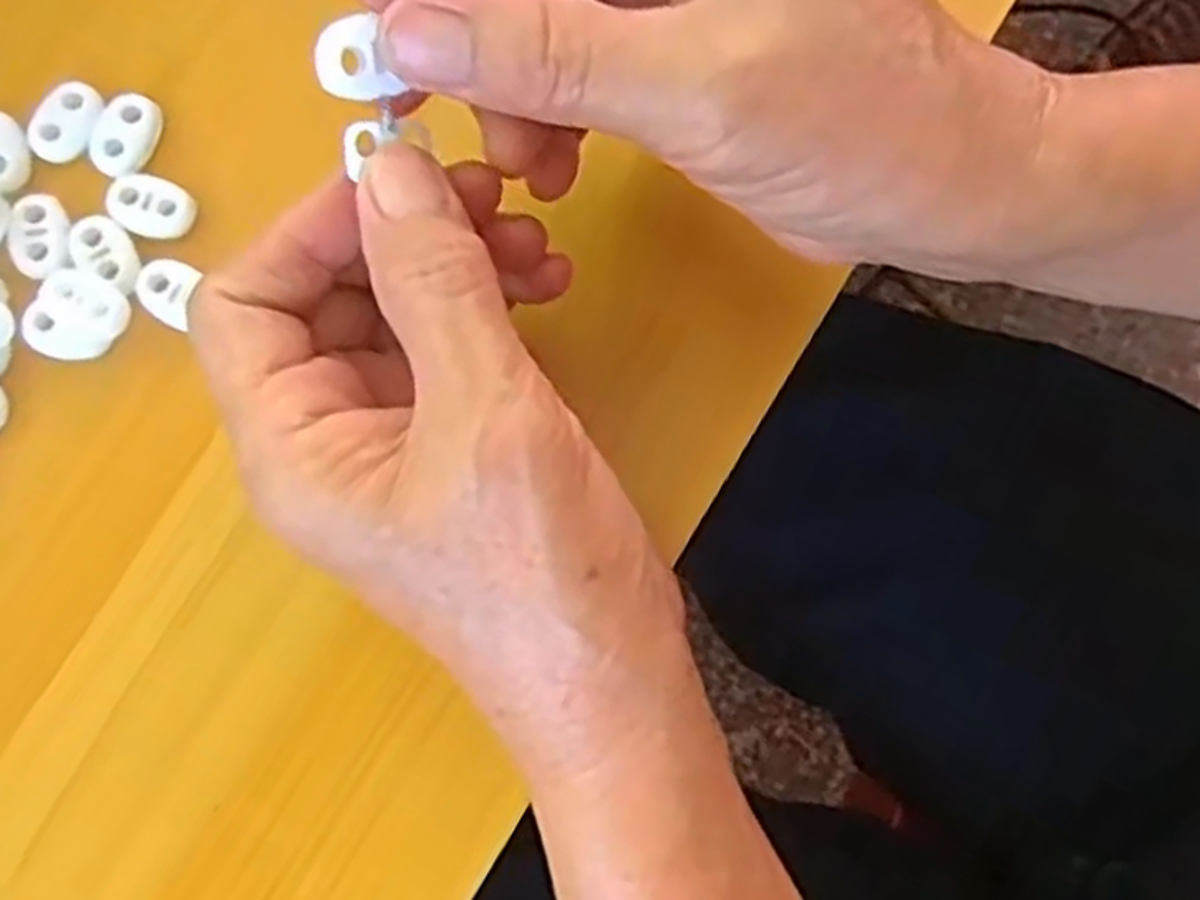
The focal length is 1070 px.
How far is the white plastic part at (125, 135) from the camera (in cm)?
28.0
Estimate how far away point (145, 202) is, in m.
0.273
